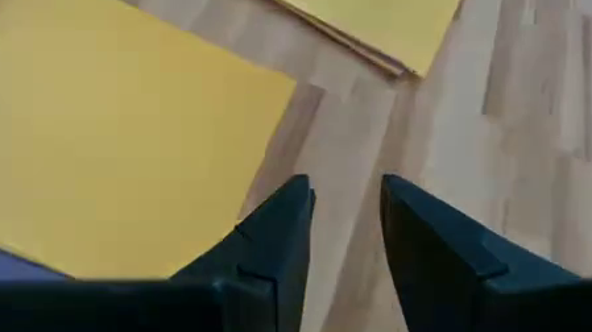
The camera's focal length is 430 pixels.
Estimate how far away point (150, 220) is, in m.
0.334
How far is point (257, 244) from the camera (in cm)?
6.9
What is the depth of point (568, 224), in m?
0.406
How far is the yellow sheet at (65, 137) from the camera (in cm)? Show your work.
Actual size ≈ 23.9 cm
Endpoints: (15, 252), (124, 5)
Apparent size = √((124 − 15)² + (252 − 5)²) = 270 px
Depth = focal length × actual size ÷ apparent size = 430 × 23.9 ÷ 270 = 38.1 cm
